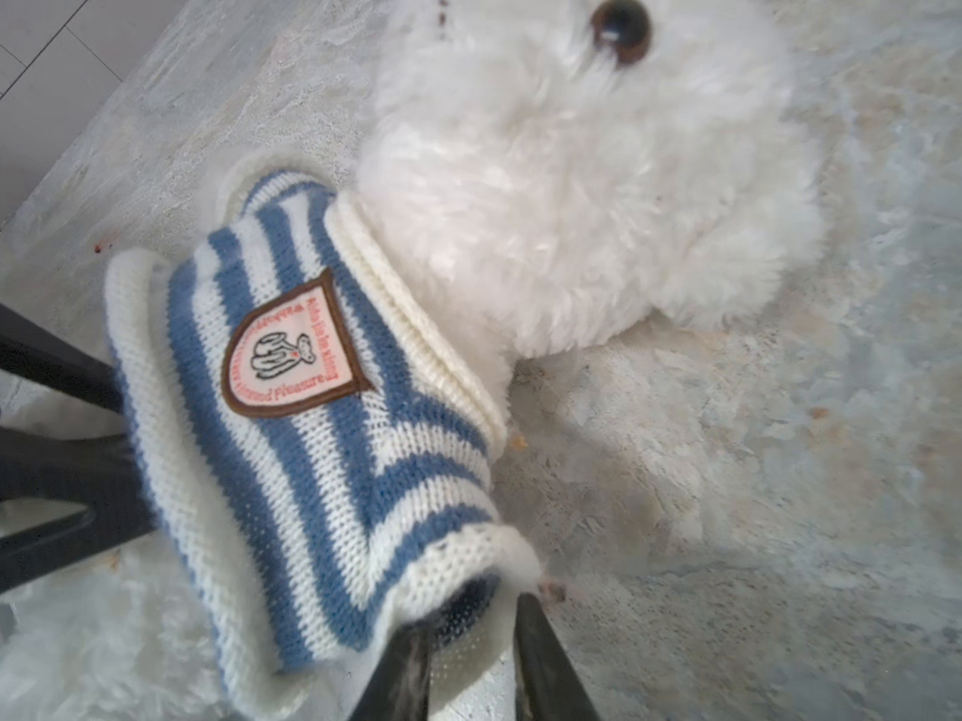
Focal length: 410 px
The gripper should point straight at the blue-and-white striped knitted sweater seen at (327, 512). How far must it move in each in-plane direction?

0.030 meters left / 0.022 meters up

How far must I push the gripper forward so the fingertips line up with the blue-and-white striped knitted sweater seen at (327, 512)?

0.010 meters

